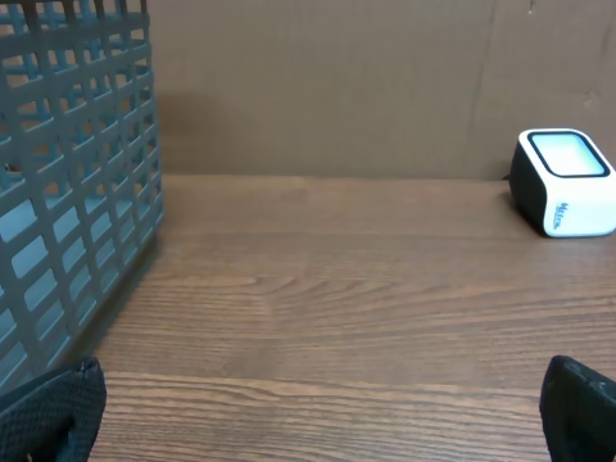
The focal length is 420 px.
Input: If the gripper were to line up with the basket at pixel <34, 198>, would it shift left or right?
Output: left
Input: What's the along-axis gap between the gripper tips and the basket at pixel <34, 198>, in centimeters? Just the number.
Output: 13.6
